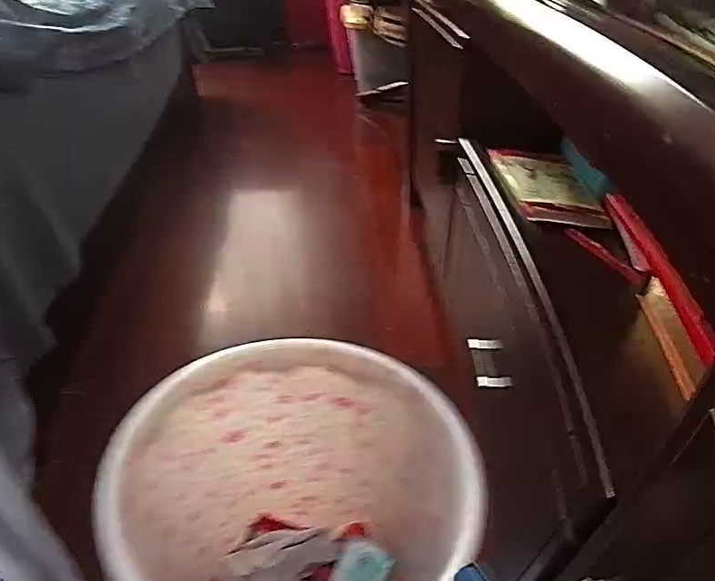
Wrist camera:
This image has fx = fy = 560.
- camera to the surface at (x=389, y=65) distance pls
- 185.6 centimeters.
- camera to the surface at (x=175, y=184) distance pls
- 148.2 centimeters.
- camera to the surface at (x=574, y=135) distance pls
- 42.8 centimeters.
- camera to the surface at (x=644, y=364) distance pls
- 48.1 centimeters.
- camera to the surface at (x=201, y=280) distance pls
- 113.8 centimeters.
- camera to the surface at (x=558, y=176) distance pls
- 73.0 centimeters.
